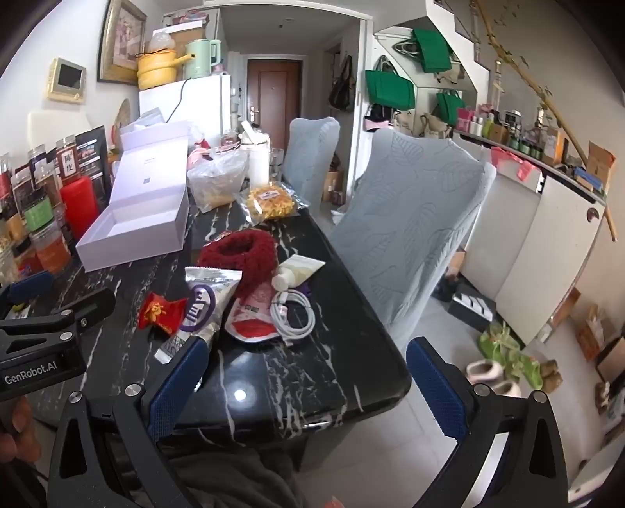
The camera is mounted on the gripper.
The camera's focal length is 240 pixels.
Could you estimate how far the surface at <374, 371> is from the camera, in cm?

Roughly 22.2 cm.

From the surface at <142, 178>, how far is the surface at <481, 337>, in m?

Roughly 1.660 m.

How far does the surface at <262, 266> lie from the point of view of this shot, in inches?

Roughly 10.4 in.

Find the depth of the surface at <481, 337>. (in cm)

Roughly 106.6 cm.

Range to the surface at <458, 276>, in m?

Roughly 1.494 m.

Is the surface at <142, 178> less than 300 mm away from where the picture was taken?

No.

